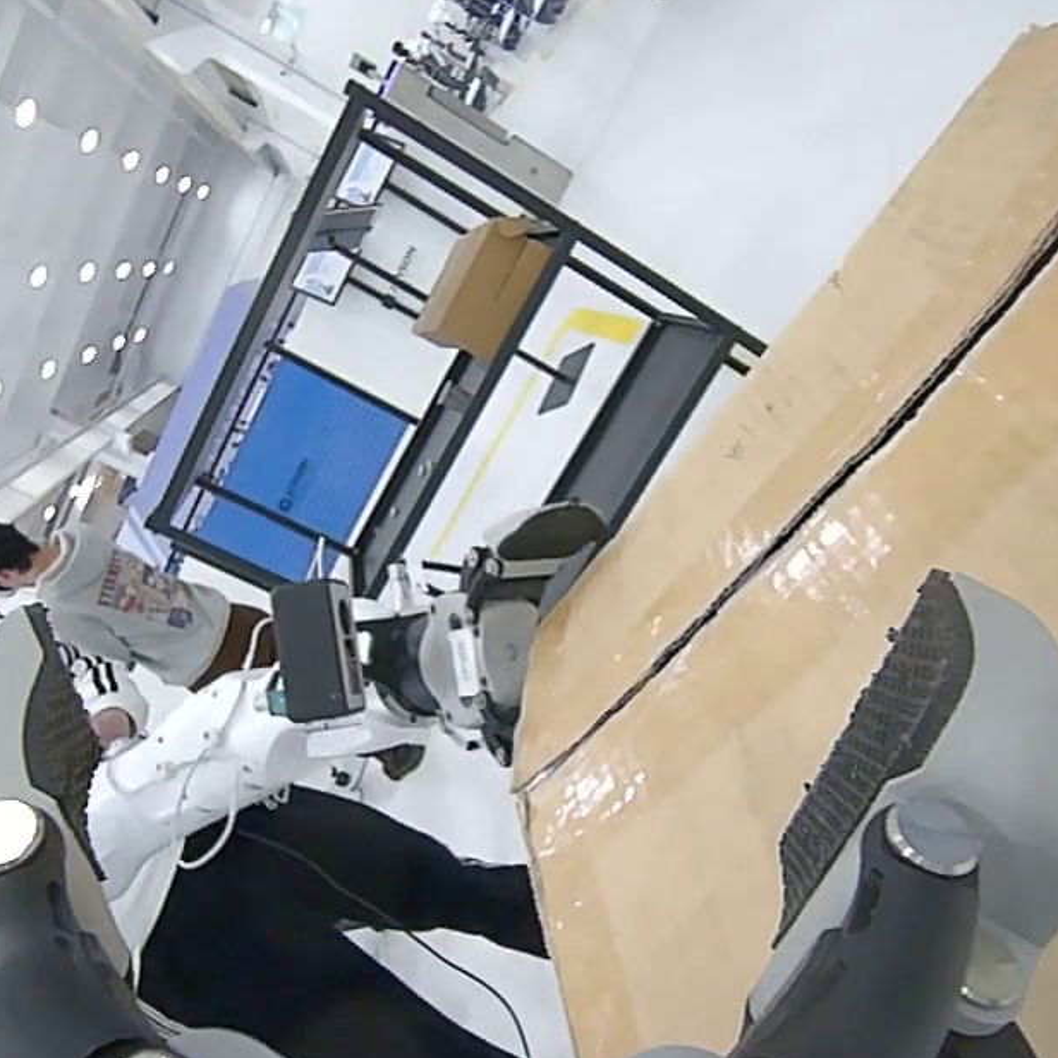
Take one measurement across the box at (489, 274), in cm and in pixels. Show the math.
Actual size ≈ 23.2 cm
Edges: (453, 347), (518, 218)
Size in pixels = sqrt((518 - 453)^2 + (347 - 218)^2) = 144 px
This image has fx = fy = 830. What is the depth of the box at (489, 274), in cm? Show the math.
Depth = focal length * actual size / size in pixels = 830 * 23.2 / 144 = 133.7 cm
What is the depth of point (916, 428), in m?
0.224
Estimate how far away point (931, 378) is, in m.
0.229
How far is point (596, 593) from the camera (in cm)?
39.4
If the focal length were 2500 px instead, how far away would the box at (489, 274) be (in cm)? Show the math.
Depth = focal length * actual size / size in pixels = 2500 * 23.2 / 144 = 402.8 cm
